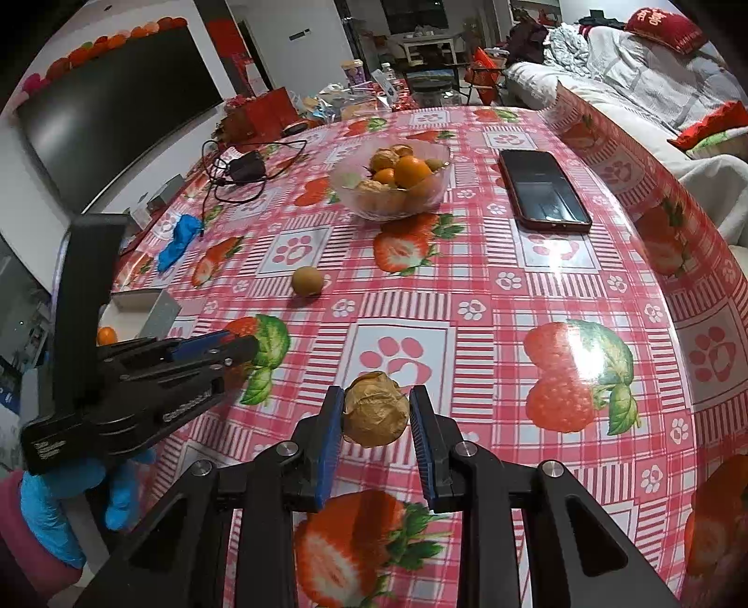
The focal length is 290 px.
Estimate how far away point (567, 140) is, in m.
0.301
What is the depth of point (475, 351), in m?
0.175
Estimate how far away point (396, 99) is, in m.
0.753
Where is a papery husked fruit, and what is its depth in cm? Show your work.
Pixel: (375, 408)
Edges: (344, 408), (409, 411)
Size in the image = sqrt((409 - 344)**2 + (411 - 408)**2) = 65 px
Physical size ~ 2.4 cm
Depth = focal length * physical size / size in the image = 290 * 2.4 / 65 = 10.7 cm
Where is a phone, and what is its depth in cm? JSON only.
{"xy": [543, 190], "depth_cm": 23.6}
